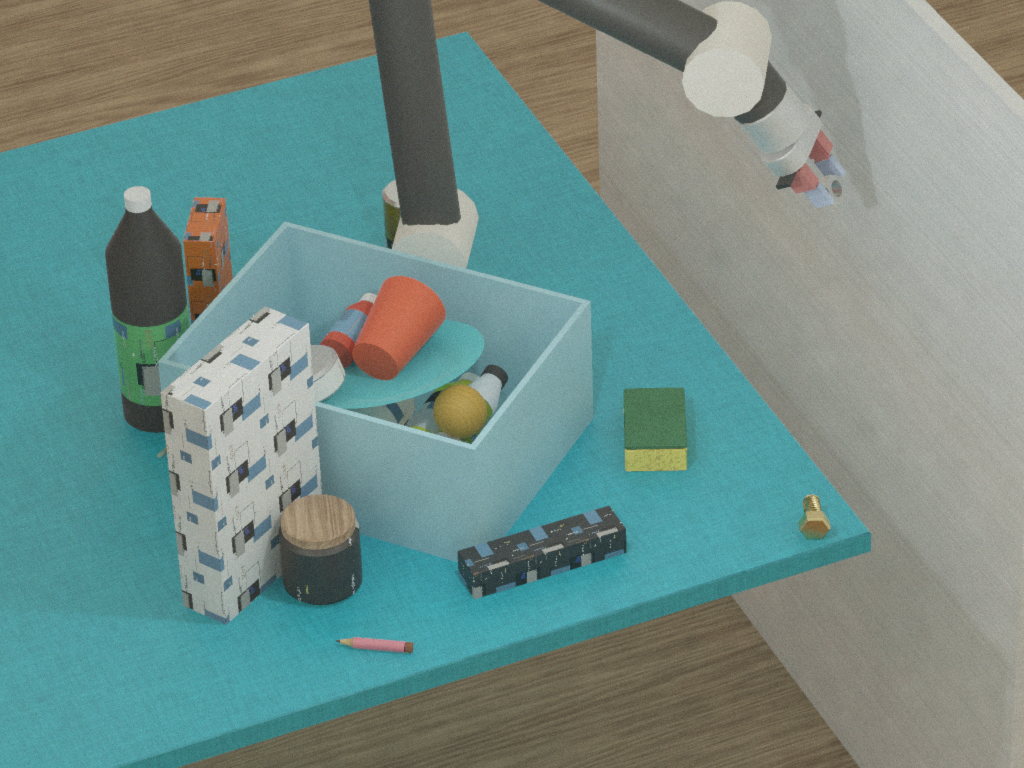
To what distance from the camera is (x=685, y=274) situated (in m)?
5.415

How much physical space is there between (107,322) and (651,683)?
1.010 metres

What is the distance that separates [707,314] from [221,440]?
1.237m

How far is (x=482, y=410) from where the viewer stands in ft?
14.851

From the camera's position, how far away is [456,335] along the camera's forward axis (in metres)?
4.632

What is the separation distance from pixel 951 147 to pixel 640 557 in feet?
1.900

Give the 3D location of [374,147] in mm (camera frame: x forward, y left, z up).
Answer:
(5167, 177, 305)

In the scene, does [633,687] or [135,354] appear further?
[633,687]

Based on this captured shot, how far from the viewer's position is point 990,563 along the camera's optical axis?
4721 mm

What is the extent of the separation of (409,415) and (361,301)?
15.0 centimetres

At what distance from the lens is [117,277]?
458.3 centimetres

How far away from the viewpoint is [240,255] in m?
4.986

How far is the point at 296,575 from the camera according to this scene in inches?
174.27

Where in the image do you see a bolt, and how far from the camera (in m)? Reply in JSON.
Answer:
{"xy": [813, 519], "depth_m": 4.494}

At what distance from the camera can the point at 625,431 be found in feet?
15.149

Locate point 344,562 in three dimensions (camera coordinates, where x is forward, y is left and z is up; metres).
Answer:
(4.418, 0.185, -0.197)

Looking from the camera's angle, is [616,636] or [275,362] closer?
[275,362]

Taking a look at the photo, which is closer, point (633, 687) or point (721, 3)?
point (721, 3)
